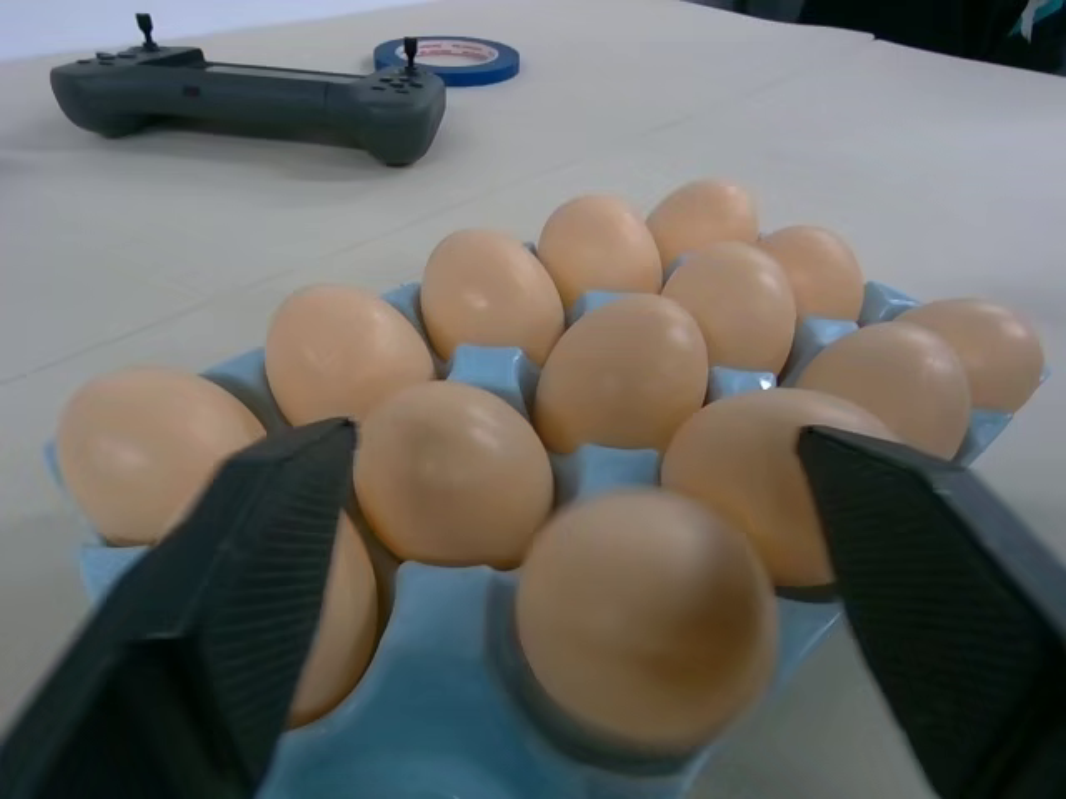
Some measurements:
Grasp planning: width of the egg near [645, 611]? Give it in mm. Reply in plain English. Just about 40 millimeters.
How far from the camera would you say the egg near [645, 611] is? Give it in mm. Reply in plain English. Looks like 92 millimeters.
